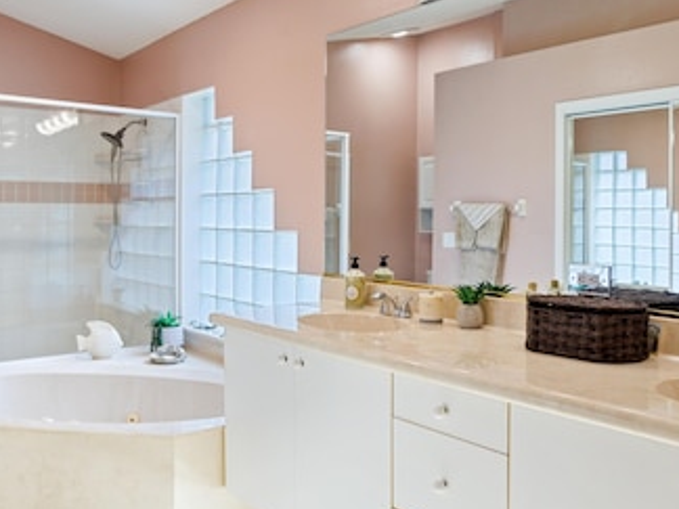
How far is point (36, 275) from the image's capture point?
3537 mm

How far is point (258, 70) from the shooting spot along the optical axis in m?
3.14

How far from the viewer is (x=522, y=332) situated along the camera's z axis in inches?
80.6

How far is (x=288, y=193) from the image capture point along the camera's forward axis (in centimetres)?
299

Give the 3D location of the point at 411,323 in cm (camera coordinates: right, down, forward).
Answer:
(26, 24, 226)

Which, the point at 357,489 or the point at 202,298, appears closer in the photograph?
the point at 357,489

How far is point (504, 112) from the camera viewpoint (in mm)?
2099

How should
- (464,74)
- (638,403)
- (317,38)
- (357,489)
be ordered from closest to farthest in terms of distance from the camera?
(638,403) → (357,489) → (464,74) → (317,38)

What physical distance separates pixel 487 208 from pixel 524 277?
0.90 feet

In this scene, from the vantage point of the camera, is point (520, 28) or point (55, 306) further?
point (55, 306)

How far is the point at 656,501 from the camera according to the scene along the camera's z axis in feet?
3.87

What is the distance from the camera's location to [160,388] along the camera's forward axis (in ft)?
10.3

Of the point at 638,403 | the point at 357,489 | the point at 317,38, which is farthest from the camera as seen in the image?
the point at 317,38

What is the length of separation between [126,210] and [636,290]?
114 inches

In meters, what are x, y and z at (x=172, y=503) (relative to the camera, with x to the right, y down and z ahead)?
(-0.61, 0.91, 2.33)

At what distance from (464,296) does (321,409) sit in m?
0.62

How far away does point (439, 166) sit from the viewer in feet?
7.56

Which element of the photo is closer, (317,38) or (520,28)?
(520,28)

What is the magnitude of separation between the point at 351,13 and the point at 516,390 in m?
1.82

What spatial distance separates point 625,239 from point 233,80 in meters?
2.24

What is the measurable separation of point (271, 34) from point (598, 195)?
1850 mm

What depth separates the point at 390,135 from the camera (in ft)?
8.18

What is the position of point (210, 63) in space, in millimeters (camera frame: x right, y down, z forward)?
(-735, -1090, 3508)
